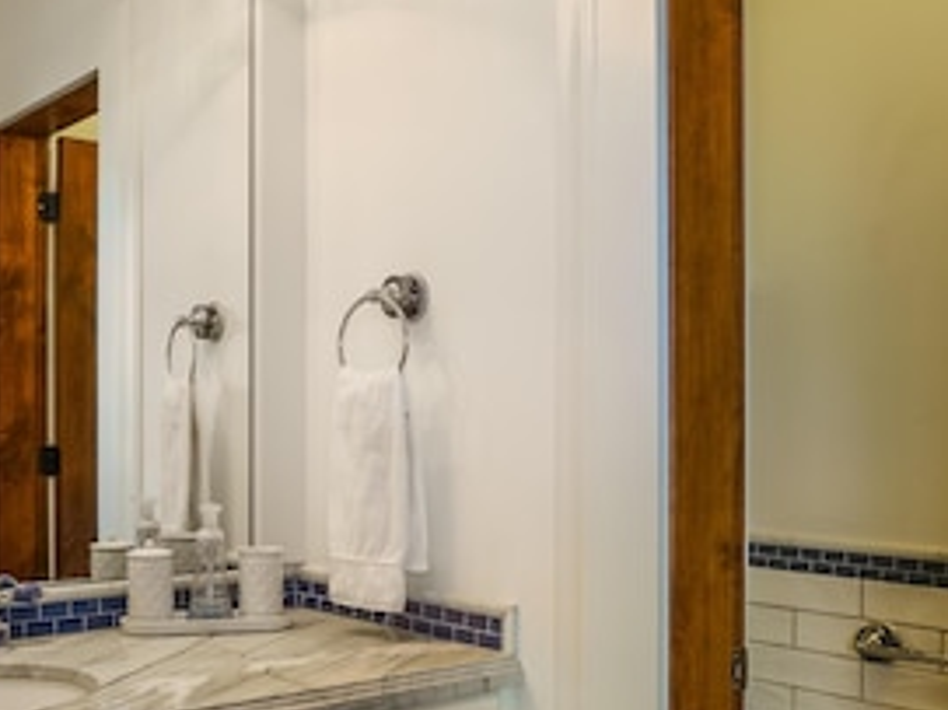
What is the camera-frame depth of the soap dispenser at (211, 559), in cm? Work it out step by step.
Edges: (211, 501), (210, 619)
Real span across the view ~ 20.0 cm
Apparent span = sqrt((211 - 210)**2 + (619 - 501)**2) = 118 px
Focal length ~ 1190 px
Distance from the camera = focal length * real span / apparent span = 1190 * 20.0 / 118 = 201.7 cm
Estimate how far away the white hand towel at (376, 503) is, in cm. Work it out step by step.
Edges: (376, 368), (376, 613)
Real span across the view ~ 38.3 cm
Apparent span = 613 - 368 = 245 px
Distance from the camera = focal length * real span / apparent span = 1190 * 38.3 / 245 = 186.0 cm
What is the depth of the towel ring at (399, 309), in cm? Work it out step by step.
Edges: (401, 273), (401, 370)
Real span across the view ~ 15.7 cm
Apparent span = 370 - 273 = 97 px
Distance from the camera = focal length * real span / apparent span = 1190 * 15.7 / 97 = 192.6 cm
